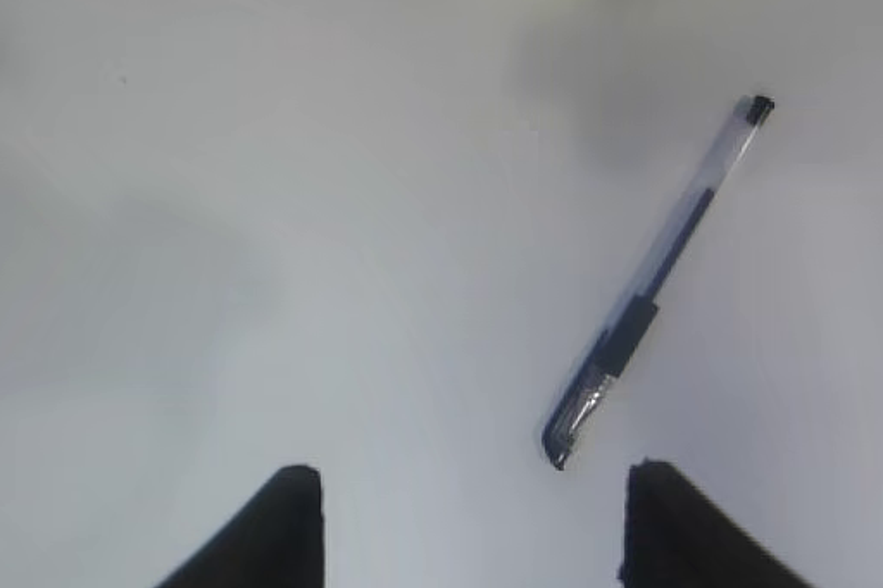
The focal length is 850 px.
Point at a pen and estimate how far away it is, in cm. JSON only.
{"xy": [604, 364], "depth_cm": 30.0}
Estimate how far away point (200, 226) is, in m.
0.317
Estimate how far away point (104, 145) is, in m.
0.319
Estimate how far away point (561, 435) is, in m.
0.300
